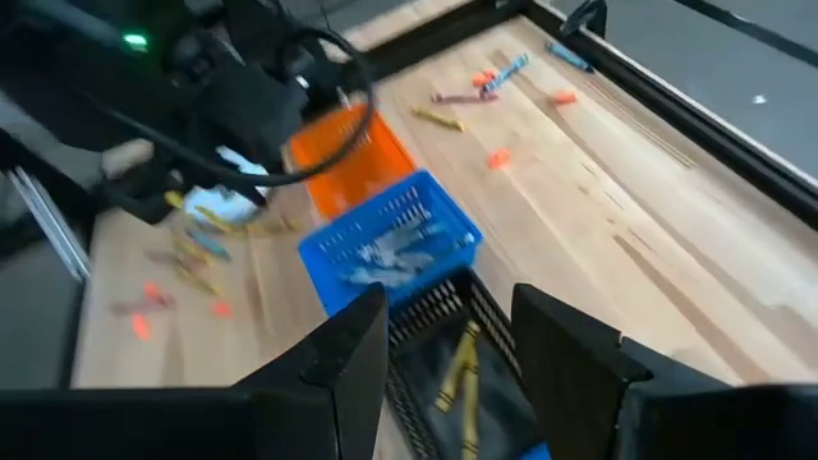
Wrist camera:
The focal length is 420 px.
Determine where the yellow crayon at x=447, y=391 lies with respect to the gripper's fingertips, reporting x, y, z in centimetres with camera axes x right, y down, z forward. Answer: (1.6, 12.0, 24.4)
